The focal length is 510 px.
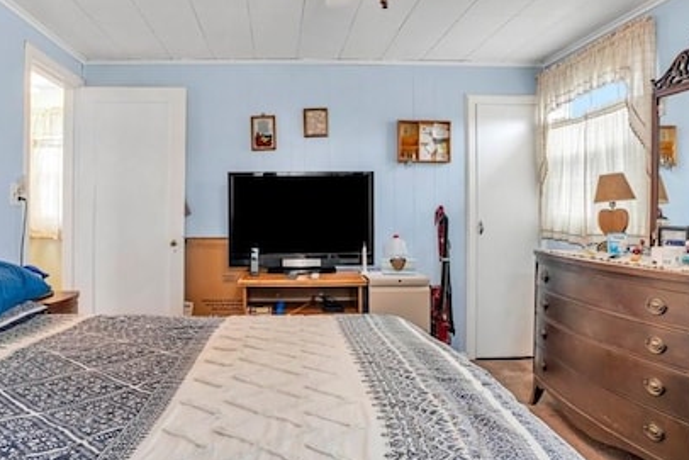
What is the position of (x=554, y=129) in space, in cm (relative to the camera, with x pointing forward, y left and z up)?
(386, -148, 72)

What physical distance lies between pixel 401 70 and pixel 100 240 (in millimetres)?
2591

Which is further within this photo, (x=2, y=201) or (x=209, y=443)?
(x=2, y=201)

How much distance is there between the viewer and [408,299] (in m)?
3.47

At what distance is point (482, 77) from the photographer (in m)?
4.08

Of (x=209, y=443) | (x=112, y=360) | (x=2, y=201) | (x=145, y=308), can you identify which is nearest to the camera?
(x=209, y=443)

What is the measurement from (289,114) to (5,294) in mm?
2534

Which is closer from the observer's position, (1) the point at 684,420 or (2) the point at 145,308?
(1) the point at 684,420

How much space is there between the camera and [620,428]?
7.92 ft

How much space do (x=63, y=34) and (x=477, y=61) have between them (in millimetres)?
2951

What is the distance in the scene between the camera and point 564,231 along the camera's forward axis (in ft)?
12.3

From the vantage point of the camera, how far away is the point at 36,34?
2988mm

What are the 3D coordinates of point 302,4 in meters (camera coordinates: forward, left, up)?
(2.86, 0.24, 1.26)

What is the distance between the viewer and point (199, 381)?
124cm

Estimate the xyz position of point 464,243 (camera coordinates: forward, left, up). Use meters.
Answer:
(4.06, -0.90, -0.11)

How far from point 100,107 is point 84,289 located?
134cm

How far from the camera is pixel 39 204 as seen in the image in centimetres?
407

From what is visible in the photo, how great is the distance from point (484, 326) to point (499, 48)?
2.05 metres

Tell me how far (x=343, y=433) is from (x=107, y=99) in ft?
11.3

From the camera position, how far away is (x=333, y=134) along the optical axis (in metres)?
3.92

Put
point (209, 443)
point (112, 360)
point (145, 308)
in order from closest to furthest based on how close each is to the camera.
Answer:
point (209, 443)
point (112, 360)
point (145, 308)

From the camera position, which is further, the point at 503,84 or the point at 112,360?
the point at 503,84

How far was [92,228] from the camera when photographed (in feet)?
11.7
